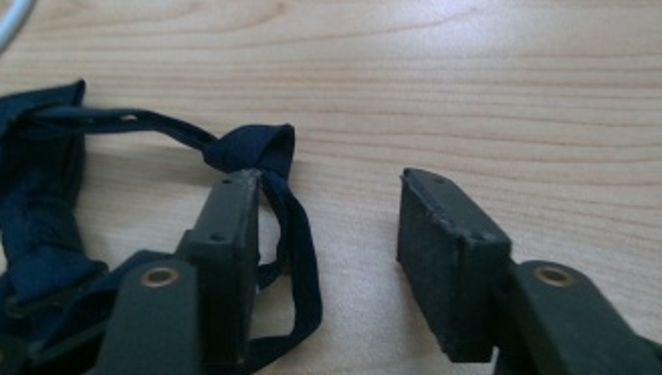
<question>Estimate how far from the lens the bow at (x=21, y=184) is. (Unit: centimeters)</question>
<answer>11.0 cm.</answer>
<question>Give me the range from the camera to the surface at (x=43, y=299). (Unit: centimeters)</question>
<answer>It's about 8.7 cm away.</answer>
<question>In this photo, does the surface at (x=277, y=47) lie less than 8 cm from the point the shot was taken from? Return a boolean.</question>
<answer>false</answer>
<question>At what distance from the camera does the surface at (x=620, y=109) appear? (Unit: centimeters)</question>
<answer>It's about 13.0 cm away.</answer>
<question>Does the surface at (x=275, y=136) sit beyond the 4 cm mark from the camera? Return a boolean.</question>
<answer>true</answer>
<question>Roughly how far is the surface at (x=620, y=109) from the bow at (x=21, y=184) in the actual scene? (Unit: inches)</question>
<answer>About 6.6 in, straight-line.</answer>
